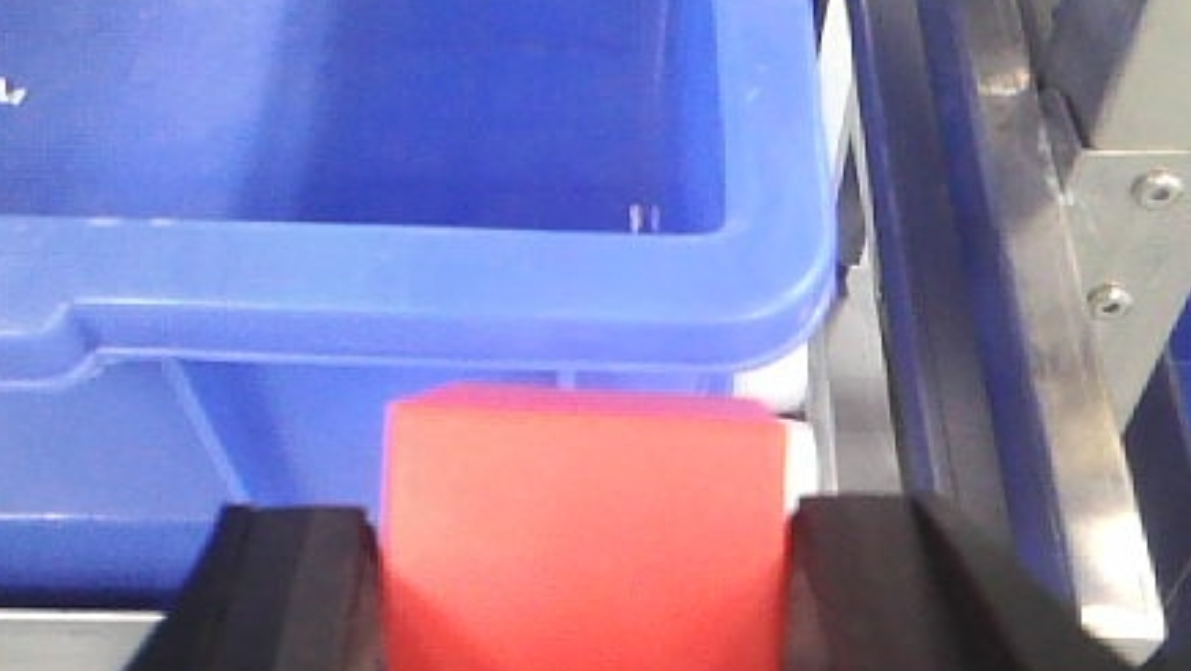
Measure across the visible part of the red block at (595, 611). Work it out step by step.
Actual size: about 3.1 cm
Endpoints: (384, 606), (781, 617)
Apparent size = sqrt((781 - 384)^2 + (617 - 606)^2) = 397 px
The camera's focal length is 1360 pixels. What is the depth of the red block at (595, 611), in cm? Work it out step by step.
Distance = focal length * actual size / apparent size = 1360 * 3.1 / 397 = 10.6 cm
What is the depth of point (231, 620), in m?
0.10
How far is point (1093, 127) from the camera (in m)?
0.39
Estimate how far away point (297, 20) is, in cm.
47.3
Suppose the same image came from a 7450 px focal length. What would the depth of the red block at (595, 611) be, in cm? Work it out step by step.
Distance = focal length * actual size / apparent size = 7450 * 3.1 / 397 = 58.2 cm
